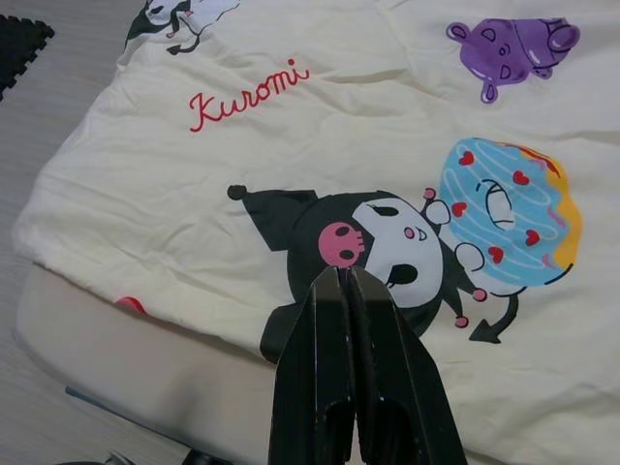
Query: Between the point at (562, 410) and the point at (179, 339), which is at greater depth?
Result: The point at (179, 339) is further.
Query: 14cm — is the point at (541, 234) closer than that to the camera? Yes or no?
Result: No
Query: Work out how far the point at (562, 410) is from the point at (541, 234).
Result: approx 13.0cm
